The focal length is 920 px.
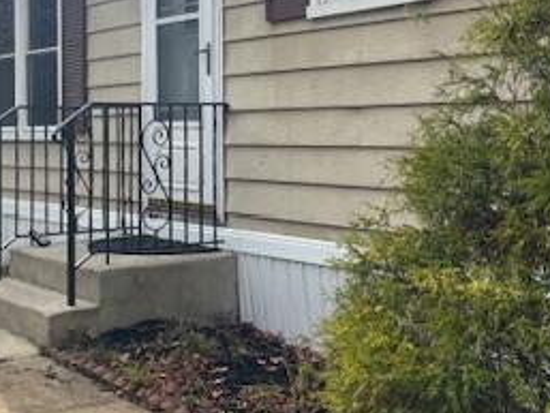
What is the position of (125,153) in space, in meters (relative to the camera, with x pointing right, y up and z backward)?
(-1.02, 0.36, -6.17)

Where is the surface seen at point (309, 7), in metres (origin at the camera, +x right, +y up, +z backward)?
(0.18, 1.04, -4.75)

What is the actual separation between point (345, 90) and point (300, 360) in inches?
53.3

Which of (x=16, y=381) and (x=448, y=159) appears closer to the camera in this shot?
(x=448, y=159)

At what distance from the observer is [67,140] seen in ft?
15.5

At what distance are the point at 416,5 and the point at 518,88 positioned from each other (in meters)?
1.33

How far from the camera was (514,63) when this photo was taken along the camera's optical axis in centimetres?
296

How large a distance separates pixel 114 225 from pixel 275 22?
6.50 ft

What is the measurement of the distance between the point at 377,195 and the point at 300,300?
2.65ft

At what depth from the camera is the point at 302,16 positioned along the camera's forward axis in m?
4.79

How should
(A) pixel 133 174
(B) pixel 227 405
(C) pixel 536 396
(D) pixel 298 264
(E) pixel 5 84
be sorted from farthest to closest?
(E) pixel 5 84 > (A) pixel 133 174 > (D) pixel 298 264 > (B) pixel 227 405 > (C) pixel 536 396

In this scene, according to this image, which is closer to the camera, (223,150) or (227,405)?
(227,405)

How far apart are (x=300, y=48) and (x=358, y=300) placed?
6.83ft

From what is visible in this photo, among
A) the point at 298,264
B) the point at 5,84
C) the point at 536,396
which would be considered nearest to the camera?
the point at 536,396

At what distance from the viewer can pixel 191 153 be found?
562 centimetres

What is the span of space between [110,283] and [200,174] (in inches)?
37.2

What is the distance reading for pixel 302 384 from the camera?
3.94 m

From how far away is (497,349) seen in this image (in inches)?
111

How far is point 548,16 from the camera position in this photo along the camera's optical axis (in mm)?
2864

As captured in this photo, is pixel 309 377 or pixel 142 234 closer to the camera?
pixel 309 377

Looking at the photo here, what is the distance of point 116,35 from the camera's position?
6246 millimetres

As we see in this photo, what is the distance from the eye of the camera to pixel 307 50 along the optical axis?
4.82 metres

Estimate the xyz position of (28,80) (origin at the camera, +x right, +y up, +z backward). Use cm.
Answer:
(-204, 105, -740)
